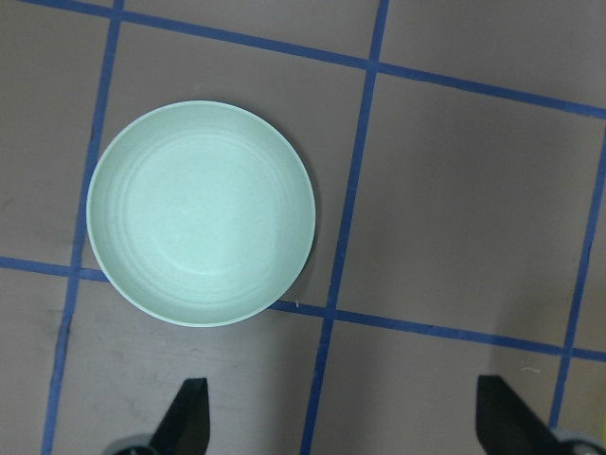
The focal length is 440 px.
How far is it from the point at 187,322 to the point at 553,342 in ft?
1.179

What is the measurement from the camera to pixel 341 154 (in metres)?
0.423

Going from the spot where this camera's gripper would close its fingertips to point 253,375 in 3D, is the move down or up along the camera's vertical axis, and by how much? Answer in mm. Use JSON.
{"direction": "down", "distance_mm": 86}

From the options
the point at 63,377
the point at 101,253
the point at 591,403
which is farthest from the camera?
the point at 591,403

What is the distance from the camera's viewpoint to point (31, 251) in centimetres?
40.9

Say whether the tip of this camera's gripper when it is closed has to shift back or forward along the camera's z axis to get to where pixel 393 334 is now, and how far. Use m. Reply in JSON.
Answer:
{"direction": "forward", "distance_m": 0.270}

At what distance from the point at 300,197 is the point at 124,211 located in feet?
0.535

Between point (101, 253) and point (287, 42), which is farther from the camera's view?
point (287, 42)

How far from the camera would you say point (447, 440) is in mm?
436

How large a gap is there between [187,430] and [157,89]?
0.361 meters

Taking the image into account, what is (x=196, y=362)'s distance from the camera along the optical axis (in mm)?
421

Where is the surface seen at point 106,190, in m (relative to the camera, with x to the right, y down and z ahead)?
(-0.181, -0.033, 0.394)

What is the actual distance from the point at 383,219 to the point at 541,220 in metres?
0.158

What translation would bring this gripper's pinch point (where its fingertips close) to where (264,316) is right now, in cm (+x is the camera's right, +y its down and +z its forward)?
(-5.3, 2.8, 26.3)

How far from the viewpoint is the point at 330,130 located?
0.422 m

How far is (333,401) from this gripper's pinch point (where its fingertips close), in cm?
29.2

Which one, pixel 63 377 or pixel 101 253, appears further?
pixel 63 377

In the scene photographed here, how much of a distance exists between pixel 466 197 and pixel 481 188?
18mm

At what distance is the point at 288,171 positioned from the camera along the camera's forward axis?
0.408 metres

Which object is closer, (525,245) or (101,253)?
(101,253)

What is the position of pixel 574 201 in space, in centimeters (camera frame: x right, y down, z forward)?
(26.7, -2.5, 43.7)

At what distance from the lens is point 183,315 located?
1.305 feet

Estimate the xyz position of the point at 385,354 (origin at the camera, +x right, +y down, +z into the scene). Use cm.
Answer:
(7.7, 12.5, 43.0)

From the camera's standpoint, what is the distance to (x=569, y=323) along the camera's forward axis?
439 mm

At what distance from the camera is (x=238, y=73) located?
1.366 ft

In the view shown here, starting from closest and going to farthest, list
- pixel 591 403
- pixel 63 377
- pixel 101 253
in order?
pixel 101 253 → pixel 63 377 → pixel 591 403

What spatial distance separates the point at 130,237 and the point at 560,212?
1.373 ft
